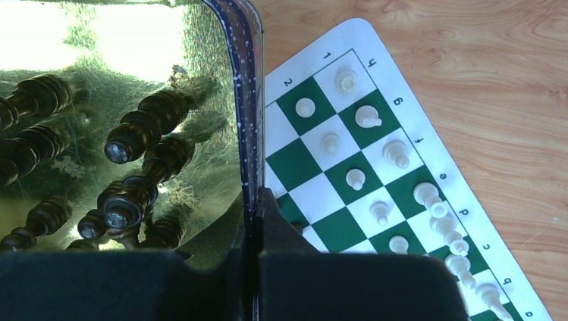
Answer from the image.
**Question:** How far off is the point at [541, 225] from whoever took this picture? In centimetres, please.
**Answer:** The camera is 27.7 cm from the point at [541, 225].

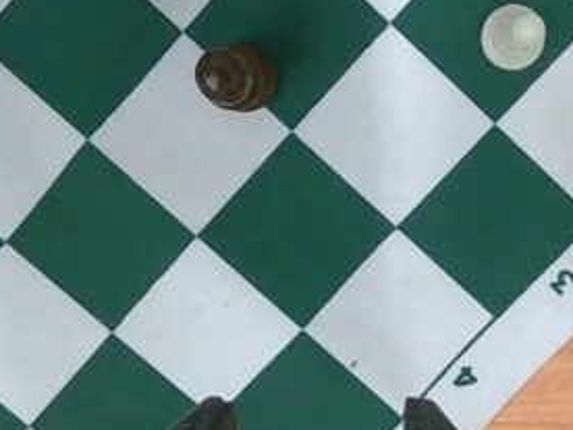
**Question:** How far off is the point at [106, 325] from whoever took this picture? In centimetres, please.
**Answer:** The camera is 24.7 cm from the point at [106, 325].

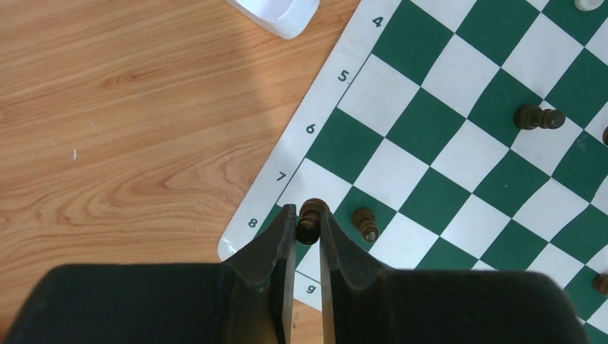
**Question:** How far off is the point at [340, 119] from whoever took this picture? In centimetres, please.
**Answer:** The camera is 19.4 cm from the point at [340, 119].

